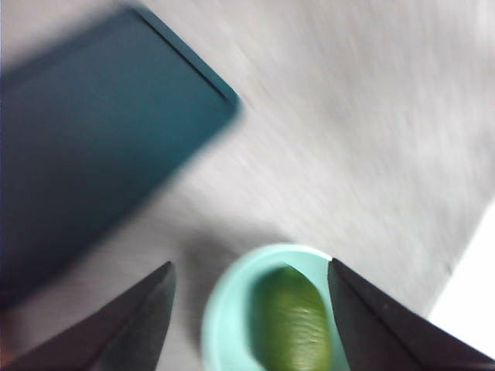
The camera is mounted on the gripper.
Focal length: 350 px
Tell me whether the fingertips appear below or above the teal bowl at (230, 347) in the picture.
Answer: above
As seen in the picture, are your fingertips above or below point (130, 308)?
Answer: above
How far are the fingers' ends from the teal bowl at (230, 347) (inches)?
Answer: 7
